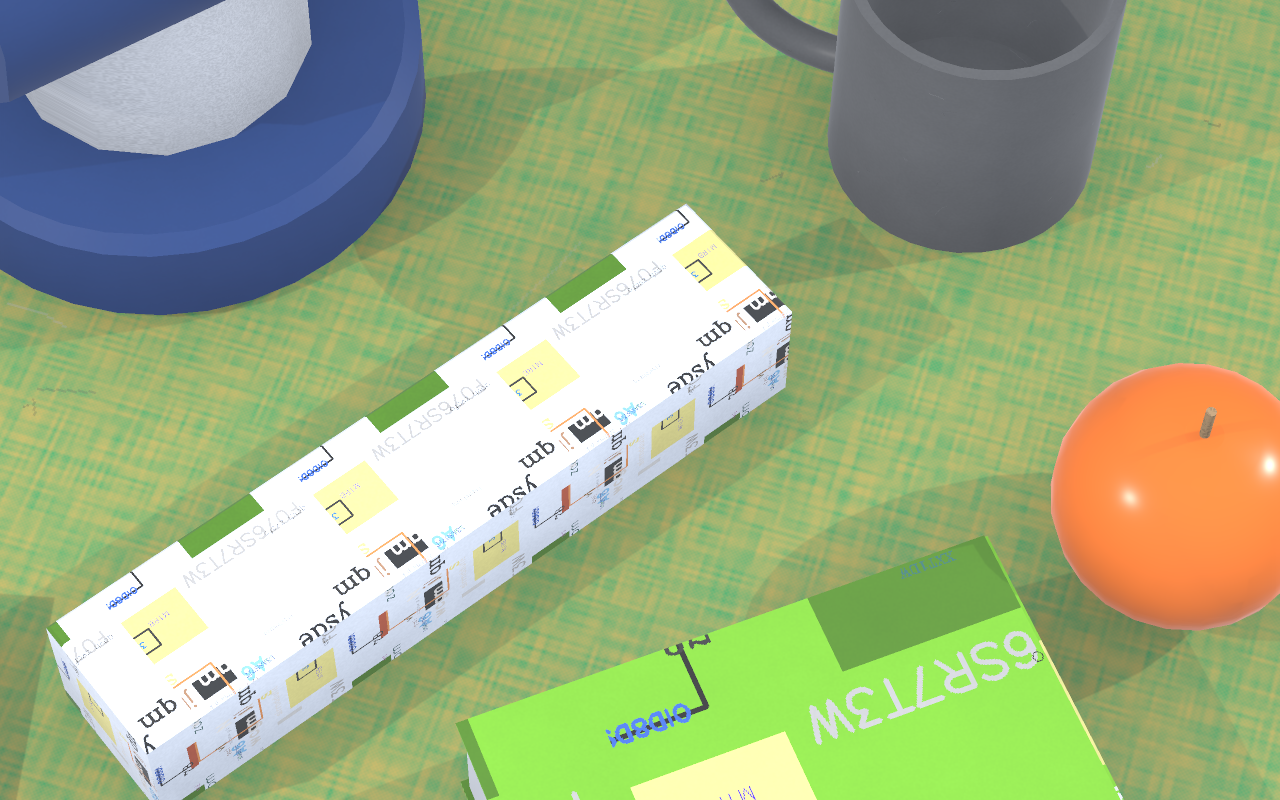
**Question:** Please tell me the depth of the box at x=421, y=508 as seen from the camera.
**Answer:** About 79.5 cm.

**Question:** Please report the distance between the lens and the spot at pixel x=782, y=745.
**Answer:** About 76.9 cm.

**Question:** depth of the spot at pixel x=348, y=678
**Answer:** About 80.5 cm.

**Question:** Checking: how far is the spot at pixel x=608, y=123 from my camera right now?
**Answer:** About 89.9 cm.

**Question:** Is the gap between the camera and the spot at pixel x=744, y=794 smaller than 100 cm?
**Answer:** Yes.

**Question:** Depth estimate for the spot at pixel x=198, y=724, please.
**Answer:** About 76.9 cm.

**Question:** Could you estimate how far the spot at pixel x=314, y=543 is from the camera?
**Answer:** About 79.0 cm.

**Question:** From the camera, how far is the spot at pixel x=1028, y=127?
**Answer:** About 83.3 cm.

